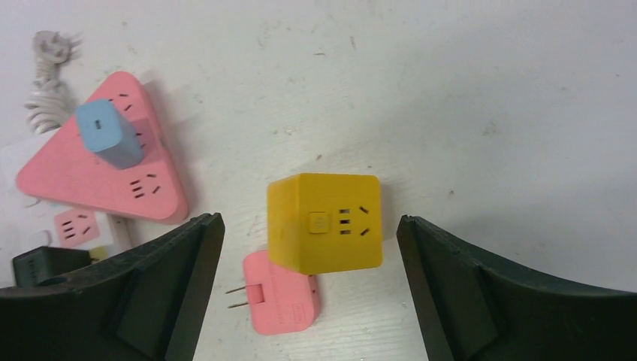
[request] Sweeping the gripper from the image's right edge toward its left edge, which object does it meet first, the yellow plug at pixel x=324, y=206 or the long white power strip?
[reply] the yellow plug
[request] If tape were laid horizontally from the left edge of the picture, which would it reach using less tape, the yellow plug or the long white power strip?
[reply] the long white power strip
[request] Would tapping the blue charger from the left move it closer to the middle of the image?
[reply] yes
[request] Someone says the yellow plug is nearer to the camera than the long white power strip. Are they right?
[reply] yes
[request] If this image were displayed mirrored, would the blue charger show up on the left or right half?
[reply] right
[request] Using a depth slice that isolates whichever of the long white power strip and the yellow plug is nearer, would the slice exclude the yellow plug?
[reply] no
